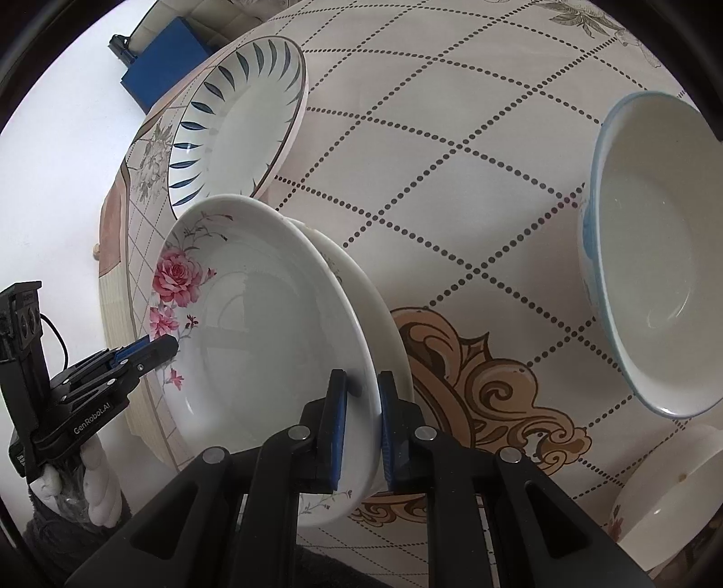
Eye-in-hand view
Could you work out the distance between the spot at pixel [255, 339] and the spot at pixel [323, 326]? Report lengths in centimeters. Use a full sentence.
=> The direct distance between the spot at pixel [255, 339] and the spot at pixel [323, 326] works out to 5.7 cm.
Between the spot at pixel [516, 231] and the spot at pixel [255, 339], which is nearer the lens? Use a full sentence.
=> Of the spot at pixel [255, 339] and the spot at pixel [516, 231], nearest the camera position is the spot at pixel [516, 231].
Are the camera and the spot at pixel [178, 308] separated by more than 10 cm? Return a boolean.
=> true
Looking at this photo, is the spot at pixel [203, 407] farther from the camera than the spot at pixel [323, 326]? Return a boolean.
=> true
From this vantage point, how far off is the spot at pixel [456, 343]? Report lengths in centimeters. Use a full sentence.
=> The spot at pixel [456, 343] lies at roughly 13.8 cm from the camera.
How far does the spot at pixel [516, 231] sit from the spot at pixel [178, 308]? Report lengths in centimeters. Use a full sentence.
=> The Euclidean distance from the spot at pixel [178, 308] to the spot at pixel [516, 231] measures 22.6 cm.
